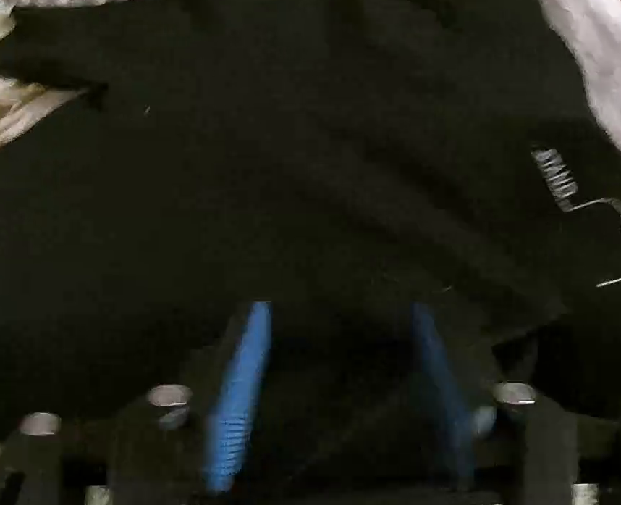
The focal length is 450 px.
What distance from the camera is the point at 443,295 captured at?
0.144 m

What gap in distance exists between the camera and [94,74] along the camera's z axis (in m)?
0.263

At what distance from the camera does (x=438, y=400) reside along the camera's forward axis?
84 mm

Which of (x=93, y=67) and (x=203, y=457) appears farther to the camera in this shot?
(x=93, y=67)

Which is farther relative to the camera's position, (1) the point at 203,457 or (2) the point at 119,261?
(2) the point at 119,261

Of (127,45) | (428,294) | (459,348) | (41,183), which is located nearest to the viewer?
(459,348)

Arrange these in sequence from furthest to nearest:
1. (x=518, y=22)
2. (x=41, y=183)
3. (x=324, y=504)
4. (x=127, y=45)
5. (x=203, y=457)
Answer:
(x=127, y=45) → (x=518, y=22) → (x=41, y=183) → (x=324, y=504) → (x=203, y=457)

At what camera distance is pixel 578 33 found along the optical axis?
252mm

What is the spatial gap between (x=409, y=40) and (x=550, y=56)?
93mm

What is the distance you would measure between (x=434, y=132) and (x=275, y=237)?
8.9 centimetres

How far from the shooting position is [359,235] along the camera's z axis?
166 millimetres

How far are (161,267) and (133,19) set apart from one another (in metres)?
0.257

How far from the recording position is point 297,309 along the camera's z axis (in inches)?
6.00

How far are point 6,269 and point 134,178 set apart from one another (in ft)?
0.279

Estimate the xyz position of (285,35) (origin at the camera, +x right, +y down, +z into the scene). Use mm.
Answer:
(-19, -148, 281)

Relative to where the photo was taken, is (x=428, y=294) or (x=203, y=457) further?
(x=428, y=294)

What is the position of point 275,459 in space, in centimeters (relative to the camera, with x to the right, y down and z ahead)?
(-1.1, 6.2, 12.2)

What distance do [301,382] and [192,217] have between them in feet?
0.301

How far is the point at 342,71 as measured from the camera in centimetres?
24.2

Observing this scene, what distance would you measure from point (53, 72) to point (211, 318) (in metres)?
0.287

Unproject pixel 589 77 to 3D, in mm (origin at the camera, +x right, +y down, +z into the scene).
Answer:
(182, -110, 232)

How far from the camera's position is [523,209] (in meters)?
0.156

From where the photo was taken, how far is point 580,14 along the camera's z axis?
0.260 meters
